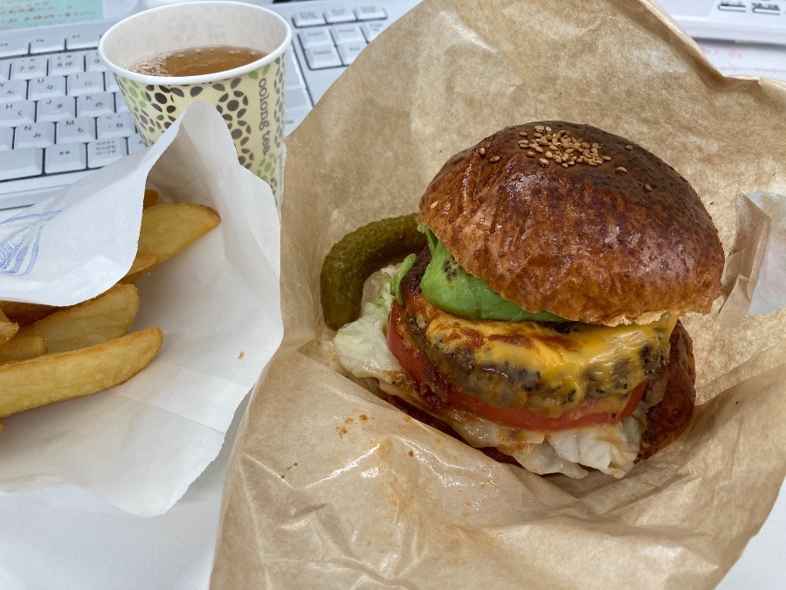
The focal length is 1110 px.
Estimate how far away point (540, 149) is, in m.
0.38
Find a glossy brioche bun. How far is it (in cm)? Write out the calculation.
Position in the image: (577, 225)
Endpoints: (430, 183), (721, 267)
Apparent size = √((721 − 430)² + (267 − 183)²) = 303 px
Real size ≈ 9.8 cm
Depth = focal length × real size ÷ apparent size = 1110 × 9.8 ÷ 303 = 35.9 cm
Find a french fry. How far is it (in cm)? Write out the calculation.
Position in the image: (87, 321)
Endpoints: (17, 336), (138, 303)
Apparent size = √((138 − 17)² + (336 − 303)²) = 125 px
Real size ≈ 4.1 cm
Depth = focal length × real size ÷ apparent size = 1110 × 4.1 ÷ 125 = 36.4 cm
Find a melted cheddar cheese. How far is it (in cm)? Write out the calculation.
Position in the image: (546, 359)
Endpoints: (433, 354), (658, 364)
Apparent size = √((658 − 433)² + (364 − 354)²) = 225 px
Real size ≈ 7.4 cm
Depth = focal length × real size ÷ apparent size = 1110 × 7.4 ÷ 225 = 36.5 cm
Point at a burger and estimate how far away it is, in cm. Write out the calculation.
Position in the image: (546, 301)
Endpoints: (417, 414), (682, 178)
Apparent size = √((682 − 417)² + (414 − 178)²) = 355 px
Real size ≈ 11.8 cm
Depth = focal length × real size ÷ apparent size = 1110 × 11.8 ÷ 355 = 36.9 cm
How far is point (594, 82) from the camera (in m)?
0.43
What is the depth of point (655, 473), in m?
0.38
